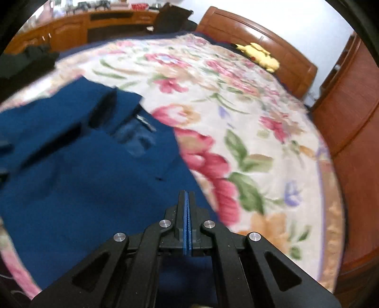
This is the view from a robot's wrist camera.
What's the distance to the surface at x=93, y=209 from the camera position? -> About 119 millimeters
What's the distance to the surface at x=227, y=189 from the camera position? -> About 246 millimeters
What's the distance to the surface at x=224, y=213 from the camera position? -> About 214 millimeters
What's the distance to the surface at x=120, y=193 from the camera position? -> About 133 millimeters
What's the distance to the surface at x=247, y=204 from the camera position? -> About 233 millimeters
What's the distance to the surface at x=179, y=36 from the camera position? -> About 1040 millimeters
